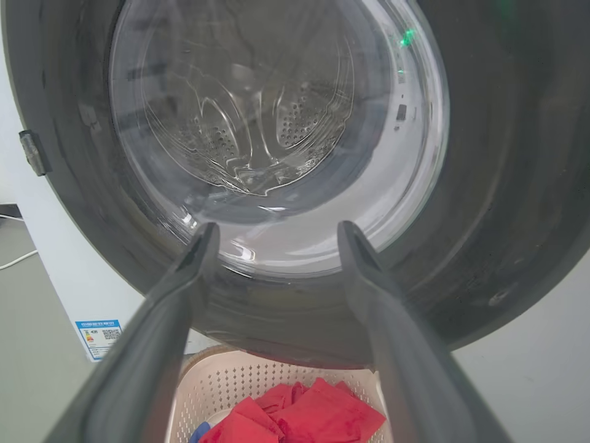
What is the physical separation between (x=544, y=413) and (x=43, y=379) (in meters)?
0.945

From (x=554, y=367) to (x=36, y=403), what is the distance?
1022 millimetres

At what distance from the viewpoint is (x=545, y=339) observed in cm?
69.7

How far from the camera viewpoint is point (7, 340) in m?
0.590

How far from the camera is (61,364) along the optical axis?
0.558m

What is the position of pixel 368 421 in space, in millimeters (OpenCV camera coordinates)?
(100, 273, 413)

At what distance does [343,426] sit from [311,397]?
5.6cm

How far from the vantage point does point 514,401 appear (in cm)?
57.6

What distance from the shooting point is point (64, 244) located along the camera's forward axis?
390 mm

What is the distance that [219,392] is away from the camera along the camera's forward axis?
1.598 feet

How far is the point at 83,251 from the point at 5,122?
0.599 ft

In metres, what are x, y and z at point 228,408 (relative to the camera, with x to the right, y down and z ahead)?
(-0.111, 0.314, 0.502)

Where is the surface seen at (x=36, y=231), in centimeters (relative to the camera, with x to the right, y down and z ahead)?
(-34.1, 1.3, 37.4)

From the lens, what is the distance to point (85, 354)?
1.897ft

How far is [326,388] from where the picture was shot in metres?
0.448

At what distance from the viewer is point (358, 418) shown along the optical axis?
41.7 cm
